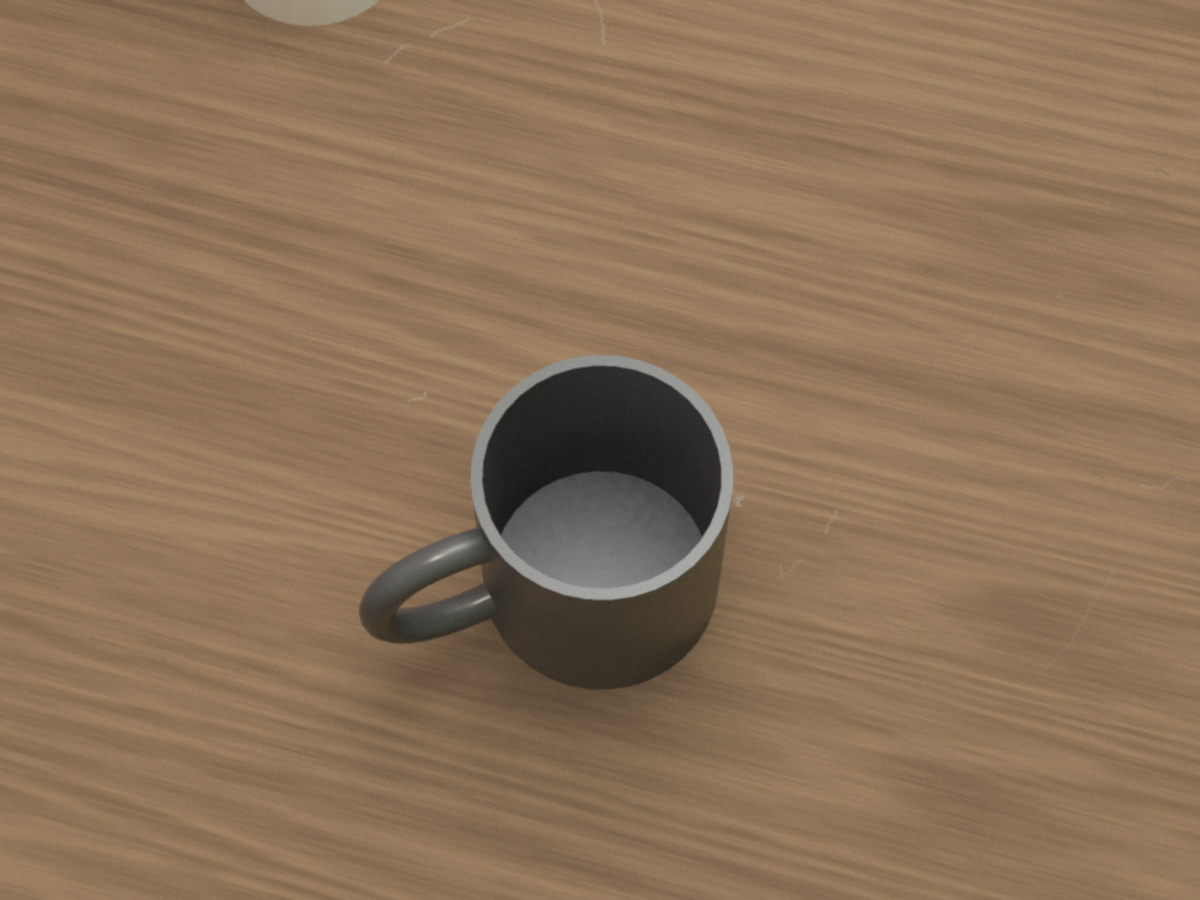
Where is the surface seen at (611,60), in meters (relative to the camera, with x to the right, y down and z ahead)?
(0.004, -0.123, 0.783)

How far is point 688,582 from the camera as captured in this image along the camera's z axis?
0.644 metres

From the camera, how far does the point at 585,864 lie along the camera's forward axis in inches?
27.02

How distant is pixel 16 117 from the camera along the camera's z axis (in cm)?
77.5

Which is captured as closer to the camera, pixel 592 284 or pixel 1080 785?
pixel 1080 785

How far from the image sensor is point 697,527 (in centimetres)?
71.9

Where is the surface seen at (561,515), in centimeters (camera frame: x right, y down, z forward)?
(-1.1, 1.9, 72.1)

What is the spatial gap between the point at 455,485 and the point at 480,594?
5.0cm

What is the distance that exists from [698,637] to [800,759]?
0.045 metres

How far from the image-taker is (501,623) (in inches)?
27.40

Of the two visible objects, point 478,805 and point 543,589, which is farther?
point 478,805

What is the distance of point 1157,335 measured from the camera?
747 mm

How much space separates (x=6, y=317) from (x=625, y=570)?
205 millimetres

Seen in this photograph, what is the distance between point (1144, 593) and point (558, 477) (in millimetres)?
174

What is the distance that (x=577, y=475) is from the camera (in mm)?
725

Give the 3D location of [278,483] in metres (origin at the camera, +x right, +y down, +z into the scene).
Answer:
(-0.095, 0.010, 0.729)

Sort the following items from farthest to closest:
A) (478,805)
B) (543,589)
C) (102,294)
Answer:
(102,294) > (478,805) > (543,589)

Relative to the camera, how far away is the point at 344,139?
77.2 cm

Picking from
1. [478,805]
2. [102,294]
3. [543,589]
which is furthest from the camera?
[102,294]

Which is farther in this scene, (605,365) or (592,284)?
(592,284)

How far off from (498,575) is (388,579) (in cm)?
3.0

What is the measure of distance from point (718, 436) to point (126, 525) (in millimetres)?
188

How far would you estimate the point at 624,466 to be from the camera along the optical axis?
72.0 cm
